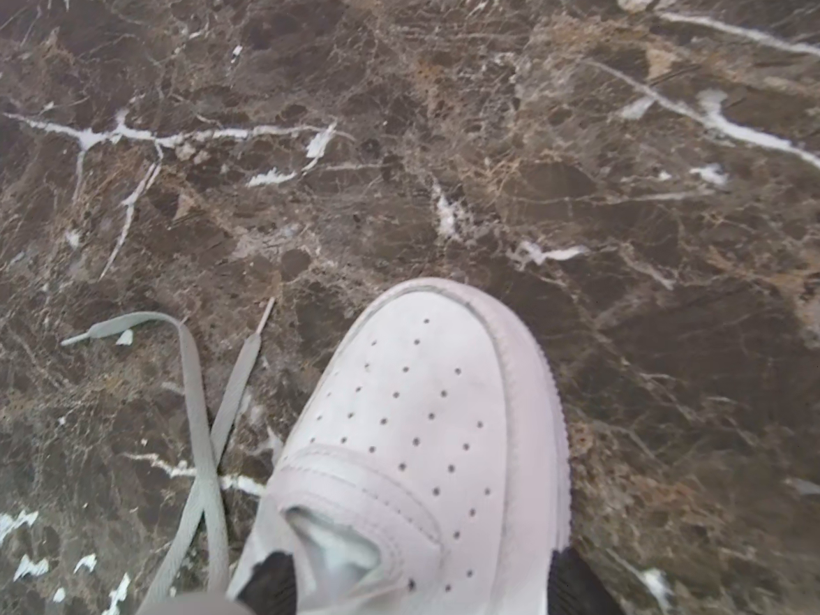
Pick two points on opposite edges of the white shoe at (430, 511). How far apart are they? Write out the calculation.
Actual span ≈ 8.9 cm
Edges: (269, 482), (567, 537)
Span in the image = √((567 - 269)² + (537 - 482)²) = 303 px
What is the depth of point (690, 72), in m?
0.203
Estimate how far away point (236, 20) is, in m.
0.298
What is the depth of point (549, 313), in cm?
19.1
